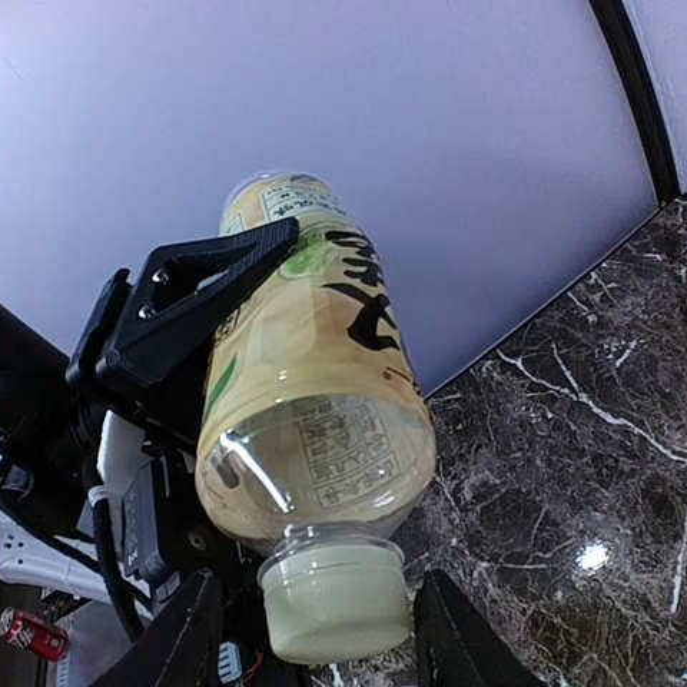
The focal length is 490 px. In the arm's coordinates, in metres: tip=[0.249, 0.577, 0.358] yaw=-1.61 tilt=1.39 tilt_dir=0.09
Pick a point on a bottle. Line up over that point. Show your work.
Bottle: at (318, 451)
Spot straight below the gripper: (320, 593)
Error right in the picture ≈ 0.007 m
Error up in the picture ≈ 0.030 m
Picture right, in the arm's axes = (cos(yaw), sin(yaw)) = (cos(-1.61), sin(-1.61)) = (-0.039, -0.999)
Picture up, in the arm's axes = (-sin(yaw), cos(yaw)) = (0.999, -0.039)
Move = error right · picture right + error up · picture up = 0.007 · (-0.039, -0.999) + 0.030 · (0.999, -0.039) = (0.030, -0.008) m
Target = tip + move = (0.249, 0.577) + (0.030, -0.008) = (0.279, 0.569) m
Length of the move = √(0.030² + (-0.008)²) = 0.031 m
Lined up already (within 0.02 m)? 0.031 ≥ 0.02, so no
